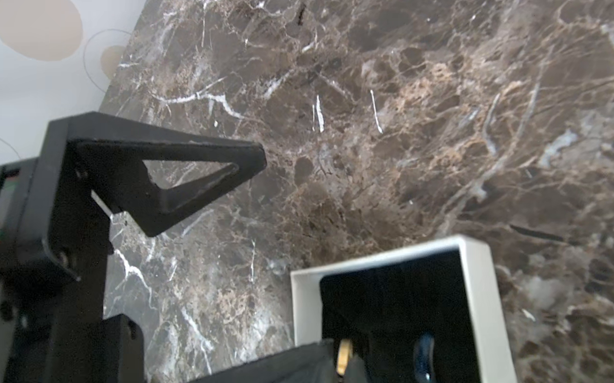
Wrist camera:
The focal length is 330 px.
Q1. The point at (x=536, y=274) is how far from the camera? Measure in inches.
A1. 4.2 in.

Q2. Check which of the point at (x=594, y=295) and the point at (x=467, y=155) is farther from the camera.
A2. The point at (x=467, y=155).

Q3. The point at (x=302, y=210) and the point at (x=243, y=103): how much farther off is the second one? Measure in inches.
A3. 2.9 in.

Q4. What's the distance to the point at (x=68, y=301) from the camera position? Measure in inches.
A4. 4.9 in.

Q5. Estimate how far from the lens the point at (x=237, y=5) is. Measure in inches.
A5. 12.8 in.

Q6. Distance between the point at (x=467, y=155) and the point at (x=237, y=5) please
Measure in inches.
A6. 10.9 in.

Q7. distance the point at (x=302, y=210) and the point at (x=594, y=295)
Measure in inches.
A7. 5.4 in.

